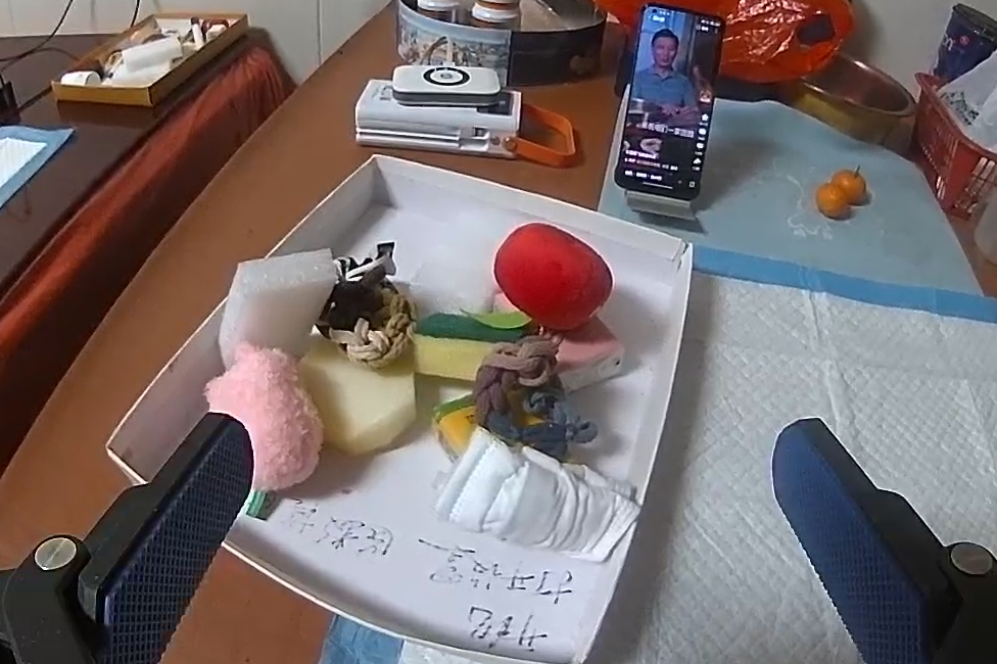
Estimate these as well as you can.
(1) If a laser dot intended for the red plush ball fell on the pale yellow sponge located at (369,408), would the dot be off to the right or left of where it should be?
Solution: left
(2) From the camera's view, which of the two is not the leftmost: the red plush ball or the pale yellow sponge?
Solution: the red plush ball
